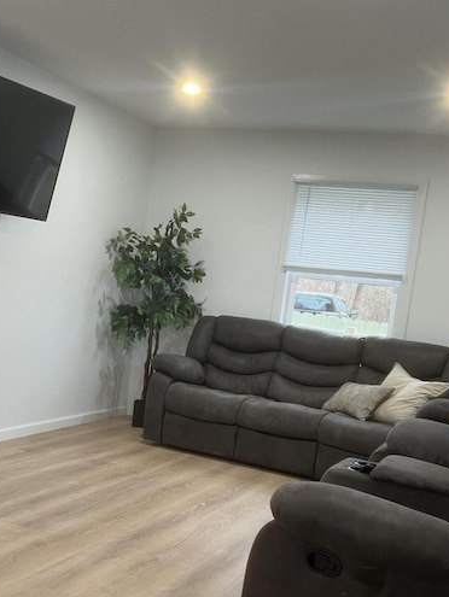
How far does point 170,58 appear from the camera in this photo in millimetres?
4500

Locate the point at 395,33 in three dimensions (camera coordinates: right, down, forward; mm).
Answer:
(810, -1250, 3730)

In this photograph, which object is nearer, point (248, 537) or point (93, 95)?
point (248, 537)

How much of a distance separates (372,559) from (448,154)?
4283 mm

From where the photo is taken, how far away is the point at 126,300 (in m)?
6.40

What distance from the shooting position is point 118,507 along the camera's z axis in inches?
151

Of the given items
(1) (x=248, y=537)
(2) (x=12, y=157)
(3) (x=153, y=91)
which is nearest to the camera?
(1) (x=248, y=537)

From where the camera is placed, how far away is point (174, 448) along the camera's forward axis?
545cm

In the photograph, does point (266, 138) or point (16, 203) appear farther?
point (266, 138)

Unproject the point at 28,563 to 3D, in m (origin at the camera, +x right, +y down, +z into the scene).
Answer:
(-0.79, 1.07, 2.92)

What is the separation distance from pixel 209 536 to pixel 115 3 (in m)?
2.60

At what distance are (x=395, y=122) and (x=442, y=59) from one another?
1.47m

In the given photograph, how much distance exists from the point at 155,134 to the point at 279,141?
113 centimetres

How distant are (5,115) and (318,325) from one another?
2950 millimetres

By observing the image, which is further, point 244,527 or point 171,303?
point 171,303

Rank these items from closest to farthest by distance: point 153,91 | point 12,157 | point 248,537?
1. point 248,537
2. point 12,157
3. point 153,91

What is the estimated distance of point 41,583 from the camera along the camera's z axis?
9.05 ft

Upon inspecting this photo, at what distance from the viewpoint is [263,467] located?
5.21 meters

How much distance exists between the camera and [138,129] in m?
6.37

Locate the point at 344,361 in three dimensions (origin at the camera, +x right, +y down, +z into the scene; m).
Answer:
(0.89, 0.47, 5.57)

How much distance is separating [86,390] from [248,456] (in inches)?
61.5

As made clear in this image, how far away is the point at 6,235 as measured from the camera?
4.93 m

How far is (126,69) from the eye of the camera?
15.9ft
